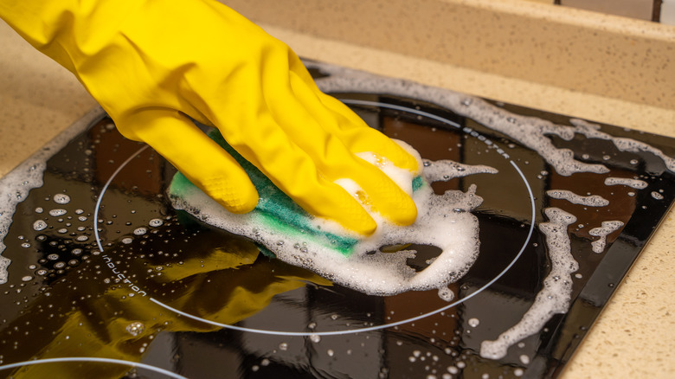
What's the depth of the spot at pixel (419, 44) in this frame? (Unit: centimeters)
roughly 61.1 cm
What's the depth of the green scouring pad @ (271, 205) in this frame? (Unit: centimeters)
roughly 47.3 cm
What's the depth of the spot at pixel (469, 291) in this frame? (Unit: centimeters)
roughly 44.3 cm
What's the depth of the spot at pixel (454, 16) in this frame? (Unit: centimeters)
roughly 58.8 cm
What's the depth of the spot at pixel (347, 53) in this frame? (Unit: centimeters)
roughly 62.1 cm
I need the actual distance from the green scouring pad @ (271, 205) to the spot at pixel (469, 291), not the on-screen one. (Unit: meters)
roughly 0.095 m
